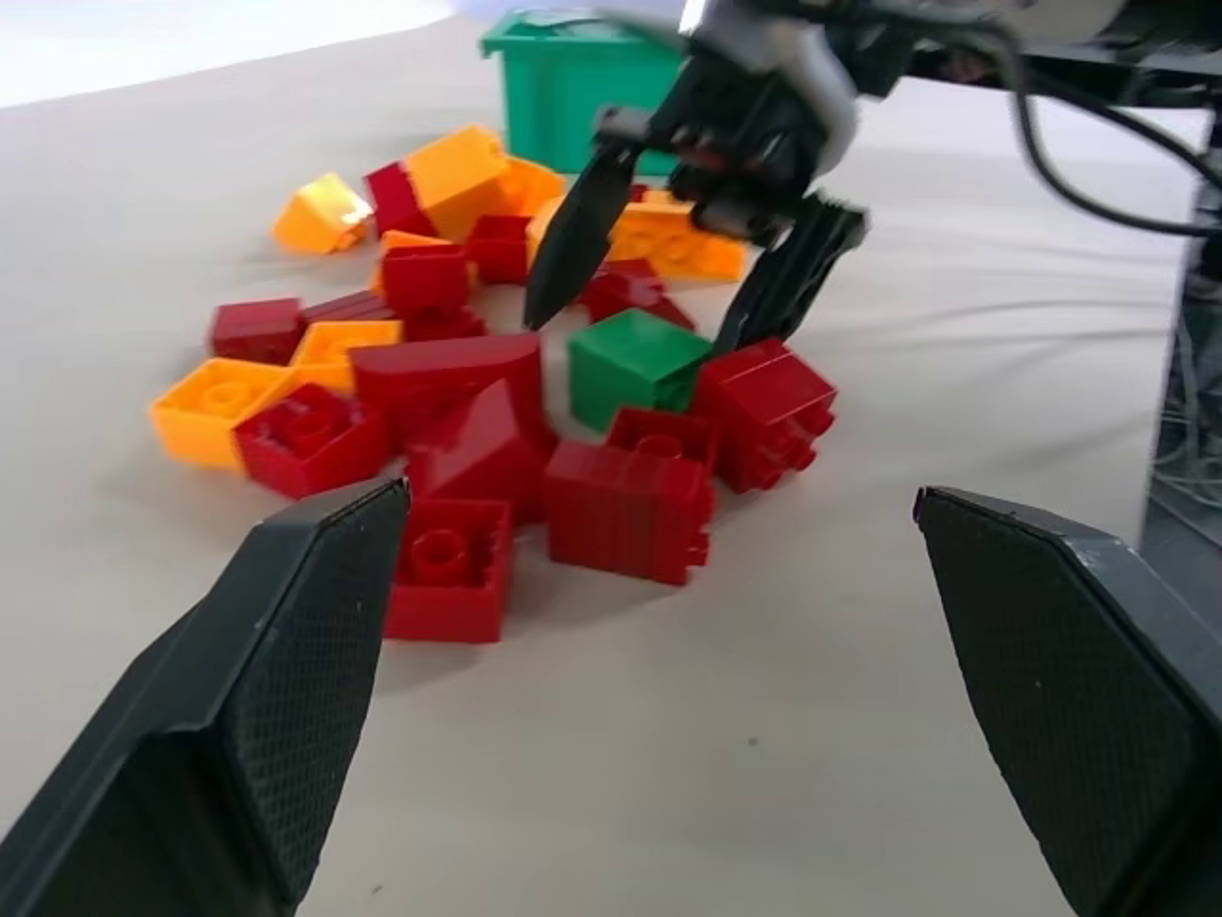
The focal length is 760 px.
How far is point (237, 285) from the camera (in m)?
0.339
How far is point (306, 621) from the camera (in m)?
0.067
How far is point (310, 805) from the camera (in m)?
0.070
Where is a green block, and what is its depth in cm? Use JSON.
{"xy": [634, 358], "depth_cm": 23.7}
